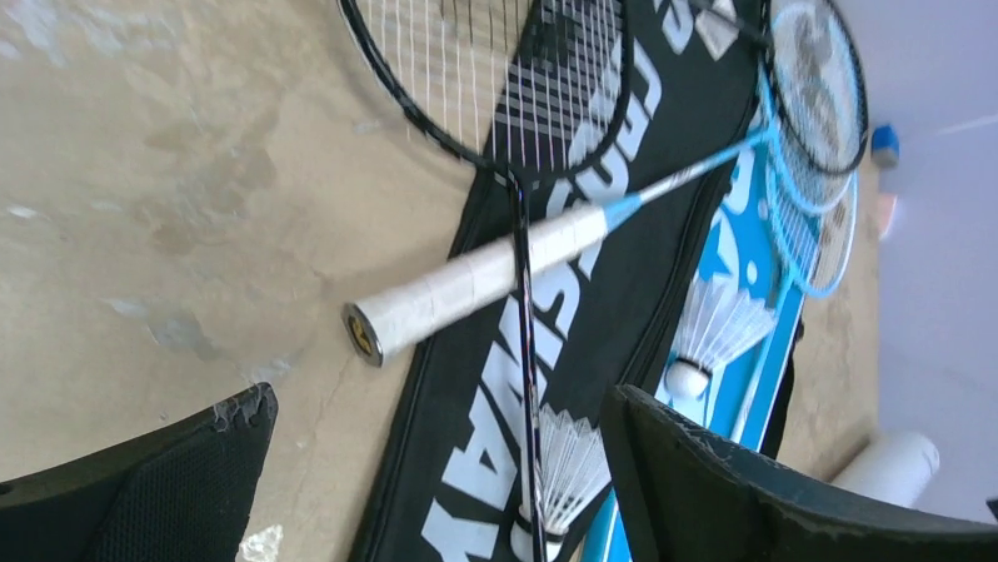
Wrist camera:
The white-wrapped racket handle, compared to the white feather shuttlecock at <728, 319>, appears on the left side in the image.
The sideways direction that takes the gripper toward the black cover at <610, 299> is right.
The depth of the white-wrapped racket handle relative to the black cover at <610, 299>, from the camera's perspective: closer.
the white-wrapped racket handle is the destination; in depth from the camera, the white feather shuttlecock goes closer
